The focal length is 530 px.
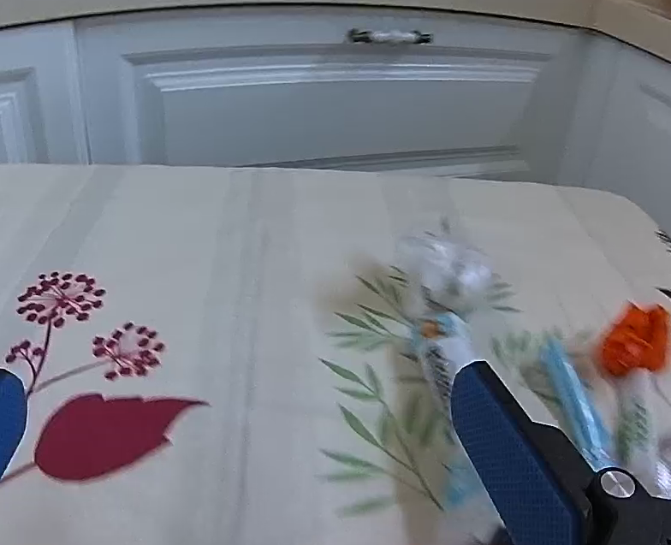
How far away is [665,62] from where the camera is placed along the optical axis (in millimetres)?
641

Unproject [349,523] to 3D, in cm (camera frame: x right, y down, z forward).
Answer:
(1.0, 10.5, 20.4)

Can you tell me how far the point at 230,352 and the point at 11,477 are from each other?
0.132 meters

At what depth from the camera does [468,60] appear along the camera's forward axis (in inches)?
27.76

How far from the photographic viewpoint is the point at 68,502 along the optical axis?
0.188 m

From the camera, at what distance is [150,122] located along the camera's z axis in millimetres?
591

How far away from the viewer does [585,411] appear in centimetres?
25.1

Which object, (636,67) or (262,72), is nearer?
(262,72)

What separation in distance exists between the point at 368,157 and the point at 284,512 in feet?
1.986

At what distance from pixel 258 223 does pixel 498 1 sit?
520mm

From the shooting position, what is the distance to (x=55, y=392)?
0.764 ft

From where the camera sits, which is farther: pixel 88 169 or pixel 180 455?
pixel 88 169

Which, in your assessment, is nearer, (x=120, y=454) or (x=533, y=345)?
(x=120, y=454)

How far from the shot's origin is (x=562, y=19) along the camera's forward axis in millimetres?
704

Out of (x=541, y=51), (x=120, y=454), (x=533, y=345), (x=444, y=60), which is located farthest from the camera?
(x=541, y=51)

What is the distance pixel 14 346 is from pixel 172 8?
42.7cm

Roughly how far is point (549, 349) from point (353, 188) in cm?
22.1

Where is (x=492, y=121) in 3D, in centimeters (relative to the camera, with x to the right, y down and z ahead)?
(25.8, -23.3, 79.0)

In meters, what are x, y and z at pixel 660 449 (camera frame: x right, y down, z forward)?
(0.186, 0.100, 0.242)

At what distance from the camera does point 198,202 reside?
398mm

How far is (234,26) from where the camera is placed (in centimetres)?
55.2

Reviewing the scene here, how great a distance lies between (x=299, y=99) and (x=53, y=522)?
0.573m

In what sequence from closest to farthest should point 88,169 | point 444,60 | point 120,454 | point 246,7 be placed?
point 120,454 → point 88,169 → point 246,7 → point 444,60
